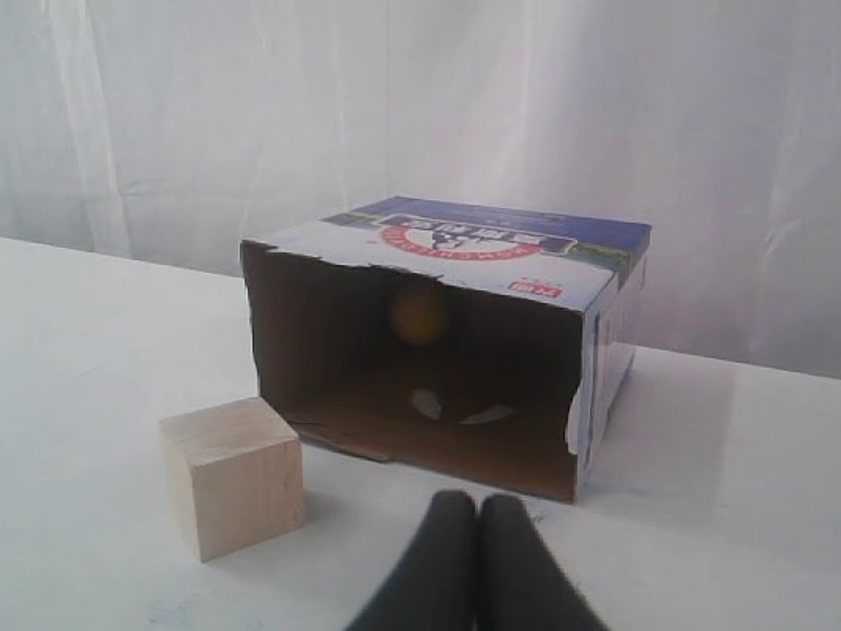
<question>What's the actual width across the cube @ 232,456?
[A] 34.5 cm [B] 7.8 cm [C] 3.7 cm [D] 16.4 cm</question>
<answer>B</answer>
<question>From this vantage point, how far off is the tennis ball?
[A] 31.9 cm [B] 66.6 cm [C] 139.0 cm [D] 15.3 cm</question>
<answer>B</answer>
